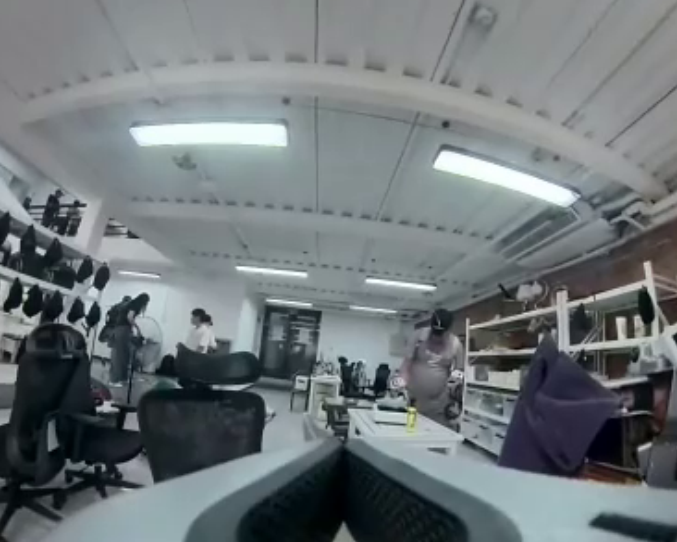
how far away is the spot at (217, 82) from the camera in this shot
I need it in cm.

Close to 153.3 centimetres.

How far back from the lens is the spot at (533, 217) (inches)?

The spot at (533, 217) sits about 110.4 inches away.

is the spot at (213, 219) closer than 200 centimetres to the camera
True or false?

false

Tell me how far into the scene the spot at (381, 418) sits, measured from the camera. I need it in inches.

I'd estimate 65.2 inches.

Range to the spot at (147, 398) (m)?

That's 0.745 metres.

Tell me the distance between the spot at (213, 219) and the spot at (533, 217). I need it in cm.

Estimated: 387.6 centimetres.

